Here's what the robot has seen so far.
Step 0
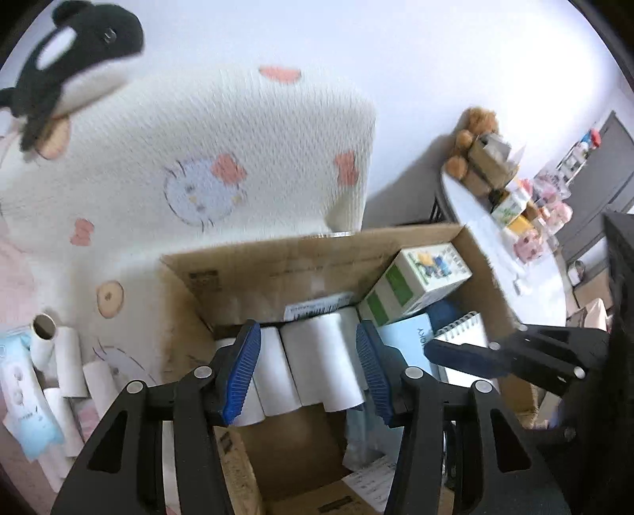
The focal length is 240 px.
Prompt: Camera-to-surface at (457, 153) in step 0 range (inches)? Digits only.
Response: 21.3

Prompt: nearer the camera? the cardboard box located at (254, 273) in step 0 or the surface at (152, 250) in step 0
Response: cardboard box located at (254, 273) in step 0

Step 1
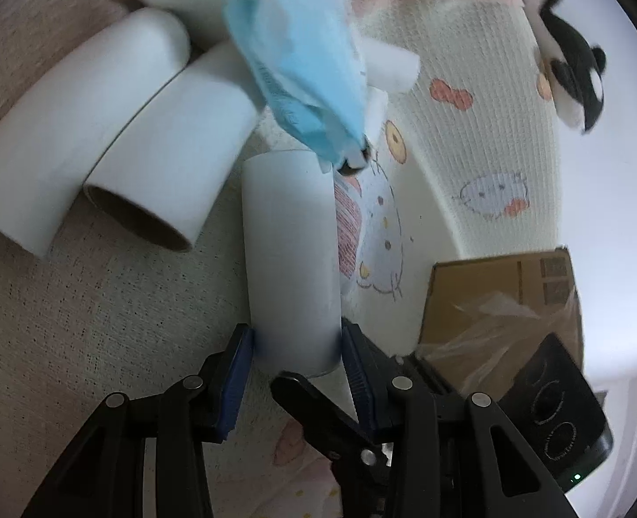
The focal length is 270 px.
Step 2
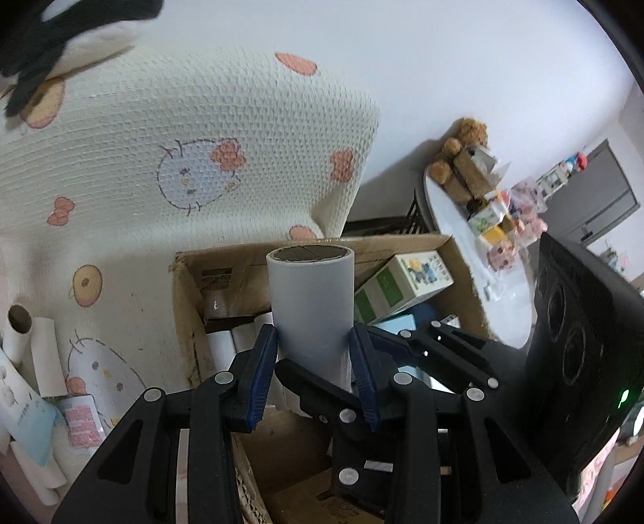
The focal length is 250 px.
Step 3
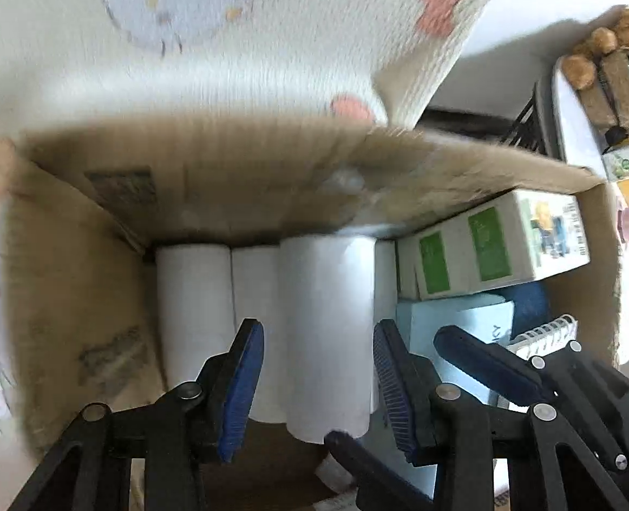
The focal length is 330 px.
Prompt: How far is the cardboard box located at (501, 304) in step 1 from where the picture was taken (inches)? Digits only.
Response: 9.5

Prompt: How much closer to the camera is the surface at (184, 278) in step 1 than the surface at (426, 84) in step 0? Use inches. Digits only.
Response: 11.0

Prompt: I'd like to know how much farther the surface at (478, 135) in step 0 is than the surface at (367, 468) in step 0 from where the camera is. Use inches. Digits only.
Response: 11.8

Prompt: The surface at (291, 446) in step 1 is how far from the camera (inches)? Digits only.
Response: 5.6

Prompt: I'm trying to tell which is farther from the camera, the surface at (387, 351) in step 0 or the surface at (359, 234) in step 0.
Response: surface at (359, 234) in step 0

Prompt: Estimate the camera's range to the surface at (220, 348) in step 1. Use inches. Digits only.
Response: 4.6

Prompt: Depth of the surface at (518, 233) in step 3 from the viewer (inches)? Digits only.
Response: 5.6

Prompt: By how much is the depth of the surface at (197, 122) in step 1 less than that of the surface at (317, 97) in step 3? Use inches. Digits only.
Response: 8.3

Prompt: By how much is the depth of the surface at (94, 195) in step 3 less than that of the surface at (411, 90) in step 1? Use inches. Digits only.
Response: 7.9

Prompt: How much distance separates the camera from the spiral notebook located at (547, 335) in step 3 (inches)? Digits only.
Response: 6.5

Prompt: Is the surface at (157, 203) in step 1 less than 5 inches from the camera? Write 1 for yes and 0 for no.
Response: 1

